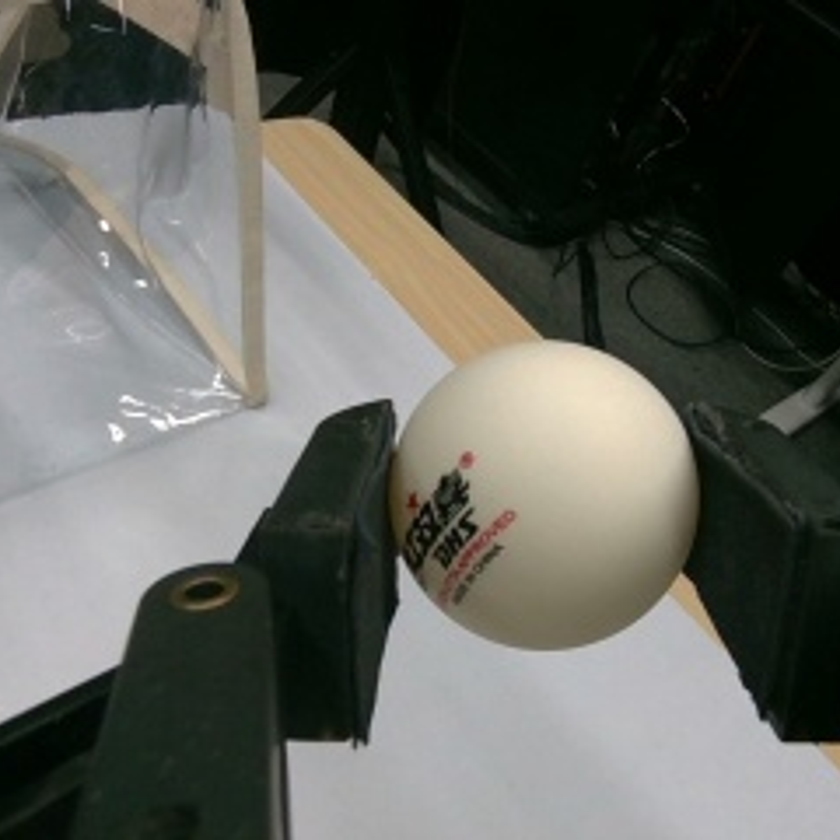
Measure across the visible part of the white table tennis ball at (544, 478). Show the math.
Actual span ≈ 3.7 cm
Opposite edges: (544, 344), (544, 649)
Apparent span = 649 - 344 = 305 px
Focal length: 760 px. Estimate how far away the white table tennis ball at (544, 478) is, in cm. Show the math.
Depth = focal length * actual span / apparent span = 760 * 3.7 / 305 = 9.2 cm
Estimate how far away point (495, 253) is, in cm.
167.3
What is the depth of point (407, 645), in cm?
33.4
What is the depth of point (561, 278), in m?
1.694
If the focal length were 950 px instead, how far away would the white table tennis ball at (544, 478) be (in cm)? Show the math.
Depth = focal length * actual span / apparent span = 950 * 3.7 / 305 = 11.5 cm
